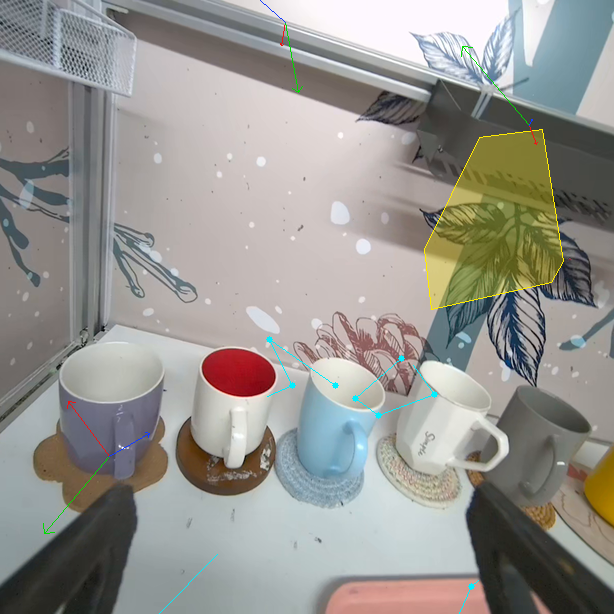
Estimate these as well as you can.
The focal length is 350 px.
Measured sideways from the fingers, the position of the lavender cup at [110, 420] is 15.4 centimetres left.
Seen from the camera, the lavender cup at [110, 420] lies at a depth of 28.7 centimetres.
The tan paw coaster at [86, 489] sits 30.4 centimetres from the gripper's fingertips.
